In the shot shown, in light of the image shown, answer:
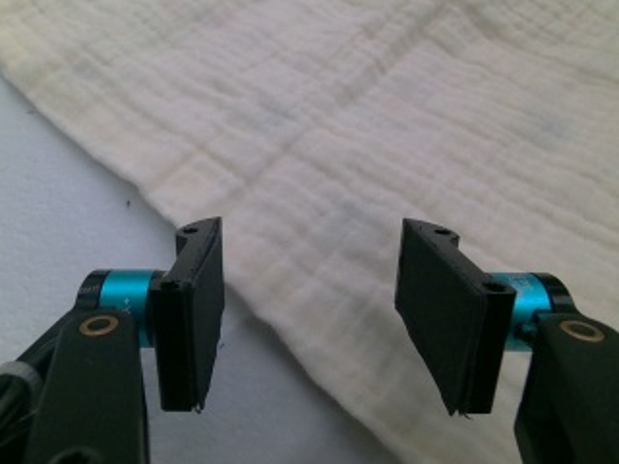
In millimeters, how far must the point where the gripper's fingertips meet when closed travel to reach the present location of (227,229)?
28

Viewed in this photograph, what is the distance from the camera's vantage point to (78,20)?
174mm

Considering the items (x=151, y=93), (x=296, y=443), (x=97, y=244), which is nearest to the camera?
(x=296, y=443)

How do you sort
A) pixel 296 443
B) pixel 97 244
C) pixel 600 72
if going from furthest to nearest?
pixel 600 72
pixel 97 244
pixel 296 443

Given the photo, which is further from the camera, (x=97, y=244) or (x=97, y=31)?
(x=97, y=31)

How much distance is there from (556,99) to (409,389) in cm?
13.2

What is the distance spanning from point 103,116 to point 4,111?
3.7 centimetres

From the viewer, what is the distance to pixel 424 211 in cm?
13.4

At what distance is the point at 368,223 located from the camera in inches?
5.12

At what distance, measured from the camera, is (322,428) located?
0.097 metres

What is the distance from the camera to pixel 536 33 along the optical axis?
0.194 metres

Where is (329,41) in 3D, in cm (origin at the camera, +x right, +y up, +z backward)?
(0.8, 8.1, -17.9)

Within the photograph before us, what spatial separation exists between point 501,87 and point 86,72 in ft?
0.537

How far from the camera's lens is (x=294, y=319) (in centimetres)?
11.1

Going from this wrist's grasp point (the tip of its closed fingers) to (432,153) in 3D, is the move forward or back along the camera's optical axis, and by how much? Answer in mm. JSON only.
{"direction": "forward", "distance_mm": 35}

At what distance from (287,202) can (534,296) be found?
0.074 meters

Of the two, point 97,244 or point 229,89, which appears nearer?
point 97,244

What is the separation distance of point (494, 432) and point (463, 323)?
44 millimetres

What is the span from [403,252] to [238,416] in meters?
0.054

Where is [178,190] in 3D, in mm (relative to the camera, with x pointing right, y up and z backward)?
(-42, 13, -130)

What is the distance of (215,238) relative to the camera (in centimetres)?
8.8

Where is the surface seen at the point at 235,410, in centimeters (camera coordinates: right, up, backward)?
(-1.8, -4.2, -9.7)

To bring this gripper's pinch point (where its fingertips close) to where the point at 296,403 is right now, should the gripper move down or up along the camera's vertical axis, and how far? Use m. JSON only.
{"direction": "down", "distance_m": 0.034}

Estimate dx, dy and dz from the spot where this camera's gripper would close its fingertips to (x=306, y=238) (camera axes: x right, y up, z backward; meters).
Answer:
(-0.001, 0.004, -0.012)

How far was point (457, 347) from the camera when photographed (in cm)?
7.5

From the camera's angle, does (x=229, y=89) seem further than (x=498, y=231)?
Yes

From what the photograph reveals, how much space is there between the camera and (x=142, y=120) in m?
0.145
